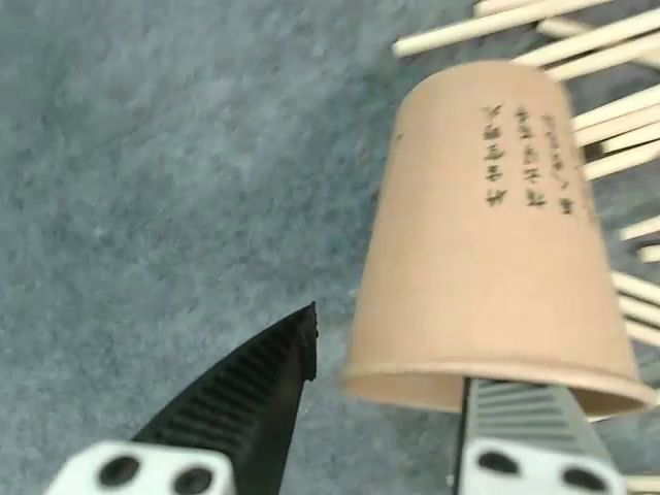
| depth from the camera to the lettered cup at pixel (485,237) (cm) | 10.5 |
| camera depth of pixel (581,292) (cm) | 10.0 |
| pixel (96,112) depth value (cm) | 19.6 |
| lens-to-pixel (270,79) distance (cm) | 17.7 |
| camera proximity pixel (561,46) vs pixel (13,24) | pixel (561,46) |
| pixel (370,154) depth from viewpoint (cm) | 17.7 |
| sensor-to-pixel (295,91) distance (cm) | 17.6 |
